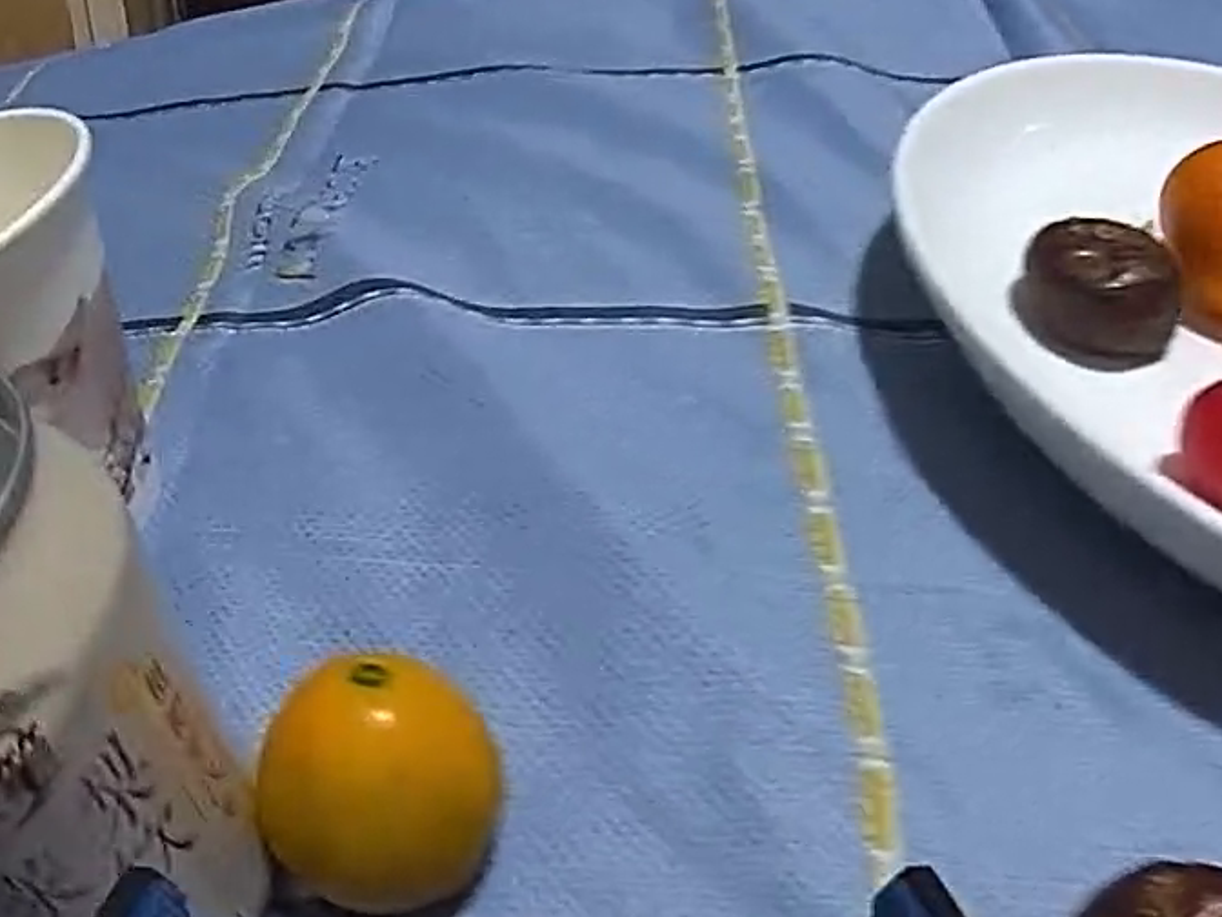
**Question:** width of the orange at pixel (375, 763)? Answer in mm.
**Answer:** About 36 mm.

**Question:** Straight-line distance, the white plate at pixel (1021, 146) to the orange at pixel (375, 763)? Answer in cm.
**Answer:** About 24.7 cm.

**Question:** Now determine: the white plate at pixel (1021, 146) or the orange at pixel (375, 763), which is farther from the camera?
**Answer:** The white plate.

